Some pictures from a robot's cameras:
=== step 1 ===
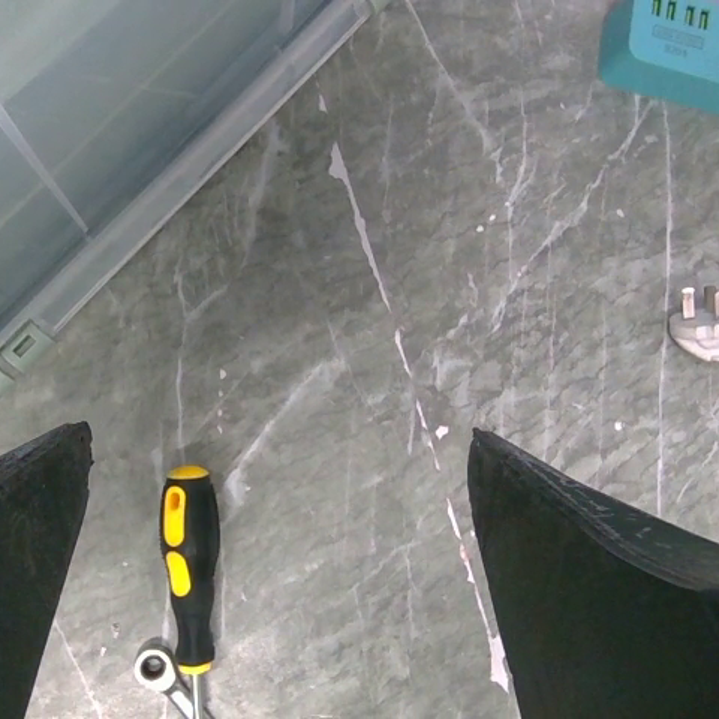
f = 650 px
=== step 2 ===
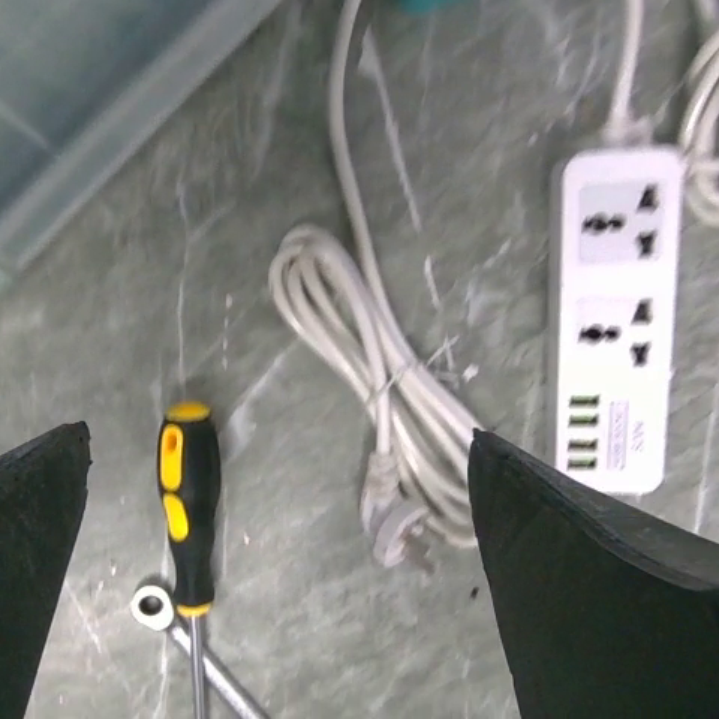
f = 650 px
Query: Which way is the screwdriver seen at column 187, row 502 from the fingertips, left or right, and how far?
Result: The side-to-side move that centers the gripper on the screwdriver seen at column 187, row 502 is 1.9 in left.
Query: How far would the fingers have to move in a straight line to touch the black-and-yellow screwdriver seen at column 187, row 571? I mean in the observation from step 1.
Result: The black-and-yellow screwdriver seen at column 187, row 571 lies roughly 7.7 in from the fingertips.
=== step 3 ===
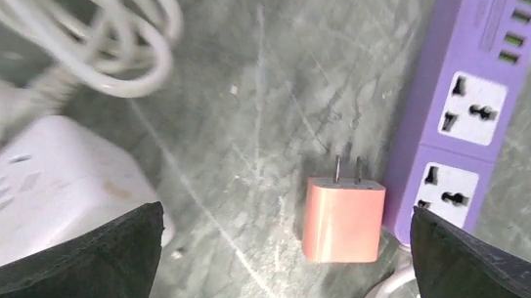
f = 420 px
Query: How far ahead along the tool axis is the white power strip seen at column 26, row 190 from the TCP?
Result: Along the gripper's pointing direction, the white power strip seen at column 26, row 190 lies ahead of the fingertips by 0.7 in.
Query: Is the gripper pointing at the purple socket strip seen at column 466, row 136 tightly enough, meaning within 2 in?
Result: No
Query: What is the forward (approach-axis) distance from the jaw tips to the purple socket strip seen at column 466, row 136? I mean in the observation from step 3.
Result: Along the gripper's pointing direction, the purple socket strip seen at column 466, row 136 lies ahead of the fingertips by 3.0 in.
